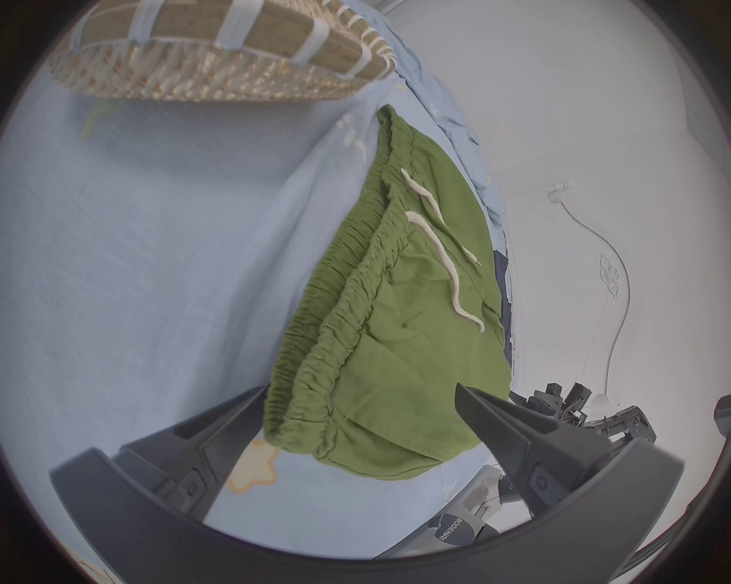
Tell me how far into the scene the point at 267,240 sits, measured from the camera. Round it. 9 cm.
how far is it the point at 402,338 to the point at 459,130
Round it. 74 cm.
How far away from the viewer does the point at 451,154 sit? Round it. 48 cm.
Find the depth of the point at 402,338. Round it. 13 cm.
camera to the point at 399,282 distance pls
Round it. 15 cm.
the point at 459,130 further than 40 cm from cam Yes.
